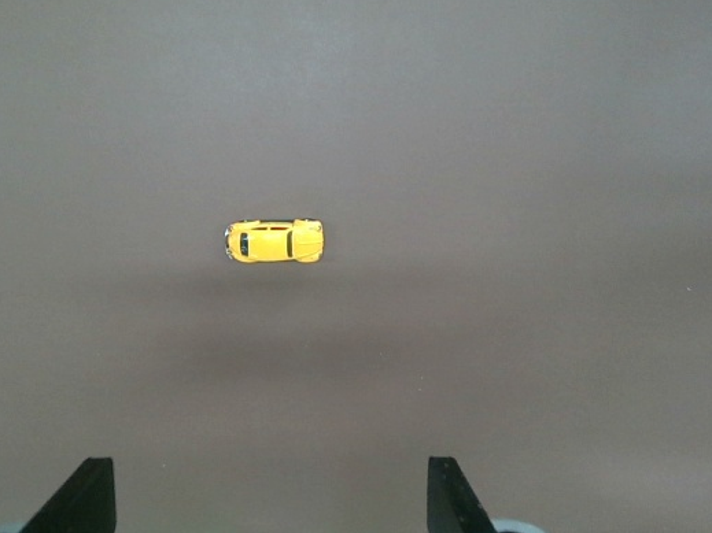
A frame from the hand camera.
What's the along-axis gap between the gripper tips and the yellow beetle car near (254,241)? (in inches) Roughly is fine. Just the number.
17
How much do the fingers need to go left or right to get in line with the yellow beetle car near (254,241)? (in inches) Roughly is fine.
left: 2
